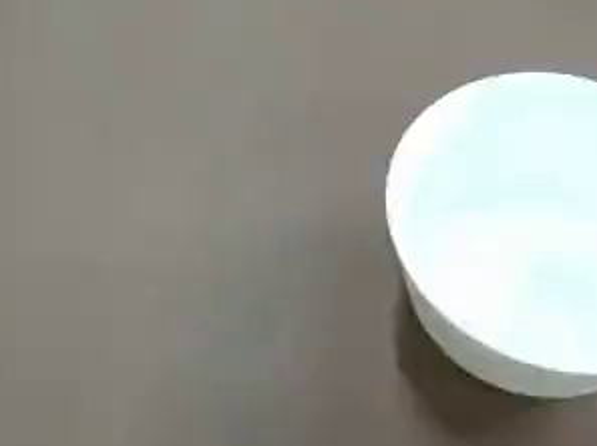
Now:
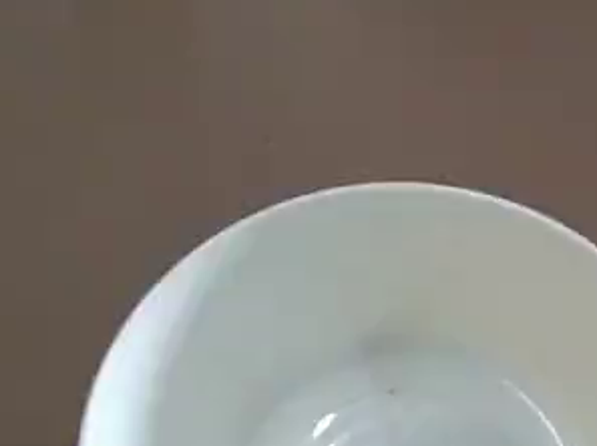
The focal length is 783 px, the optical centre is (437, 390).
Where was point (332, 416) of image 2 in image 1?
[496, 220]
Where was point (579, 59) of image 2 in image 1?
out of view
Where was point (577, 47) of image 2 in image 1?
out of view
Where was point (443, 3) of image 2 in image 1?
out of view
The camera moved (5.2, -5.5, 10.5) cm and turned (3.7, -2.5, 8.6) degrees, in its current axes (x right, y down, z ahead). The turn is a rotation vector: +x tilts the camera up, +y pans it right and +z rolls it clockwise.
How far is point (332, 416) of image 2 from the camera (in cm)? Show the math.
Same point in image 1: (496, 220)
Lens distortion: small
With the camera's turn undone = (496, 220) rotated by (-3.7, 2.5, -8.6) degrees = (507, 262)
Disparity in x = 507 - 332 = 175 px
Pixels from centre = 507 - 437 = 70 px
Depth = (focal length * move right - pixels from centre * move ahead) / disparity = (783 * 5.2 - 70 * 10.5) / 175 = (4071.6 - 735) / 175 = 3336.6 / 175 = 19.1 cm
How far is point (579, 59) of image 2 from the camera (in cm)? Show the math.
Same point in image 1: out of view, so can't triangulate
Estimated depth ≈ 26.5 cm
